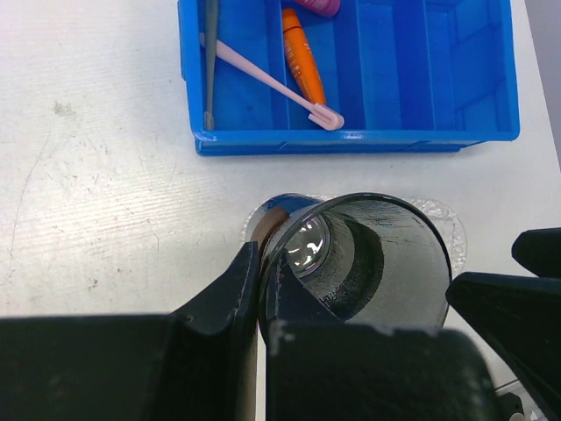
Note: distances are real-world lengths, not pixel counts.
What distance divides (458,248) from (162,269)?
36.5cm

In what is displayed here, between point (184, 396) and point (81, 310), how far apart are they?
354 mm

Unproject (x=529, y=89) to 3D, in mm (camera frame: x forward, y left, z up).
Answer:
(483, -355, 178)

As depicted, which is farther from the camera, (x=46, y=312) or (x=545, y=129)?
(x=545, y=129)

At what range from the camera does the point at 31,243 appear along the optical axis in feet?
1.07

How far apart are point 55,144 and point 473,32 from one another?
48.0 cm

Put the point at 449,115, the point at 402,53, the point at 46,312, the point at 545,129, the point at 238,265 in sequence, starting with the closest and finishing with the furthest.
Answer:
1. the point at 238,265
2. the point at 46,312
3. the point at 402,53
4. the point at 449,115
5. the point at 545,129

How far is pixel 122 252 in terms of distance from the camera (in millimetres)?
345

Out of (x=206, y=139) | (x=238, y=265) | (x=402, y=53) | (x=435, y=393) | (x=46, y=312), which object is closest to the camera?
(x=435, y=393)

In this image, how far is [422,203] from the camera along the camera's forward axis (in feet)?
1.42

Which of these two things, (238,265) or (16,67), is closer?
(238,265)

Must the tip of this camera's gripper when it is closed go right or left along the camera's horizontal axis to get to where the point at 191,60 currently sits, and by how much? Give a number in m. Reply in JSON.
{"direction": "left", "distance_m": 0.068}

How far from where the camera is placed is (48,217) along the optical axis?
329 millimetres

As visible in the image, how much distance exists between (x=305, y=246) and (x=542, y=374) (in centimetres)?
13.0

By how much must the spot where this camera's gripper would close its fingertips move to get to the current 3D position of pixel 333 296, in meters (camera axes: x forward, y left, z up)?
(0.041, -0.035, -0.028)

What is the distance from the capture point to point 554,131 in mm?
512

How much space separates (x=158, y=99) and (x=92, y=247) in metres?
0.17

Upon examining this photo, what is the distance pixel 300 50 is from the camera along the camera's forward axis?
0.36 metres

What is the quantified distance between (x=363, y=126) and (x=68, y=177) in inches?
11.75

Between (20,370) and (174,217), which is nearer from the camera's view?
(20,370)

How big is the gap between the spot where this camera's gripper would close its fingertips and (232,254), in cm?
22.9

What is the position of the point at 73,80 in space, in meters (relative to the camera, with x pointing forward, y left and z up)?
(0.339, 0.204, 0.133)

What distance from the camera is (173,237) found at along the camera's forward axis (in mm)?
358

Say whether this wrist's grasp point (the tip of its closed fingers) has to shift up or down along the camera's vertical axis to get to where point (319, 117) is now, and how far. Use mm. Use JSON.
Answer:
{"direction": "up", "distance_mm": 103}

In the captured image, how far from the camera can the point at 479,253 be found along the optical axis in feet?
1.48

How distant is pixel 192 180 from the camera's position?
36.4 centimetres

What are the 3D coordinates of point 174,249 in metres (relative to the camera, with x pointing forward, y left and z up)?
(0.358, 0.108, -0.037)
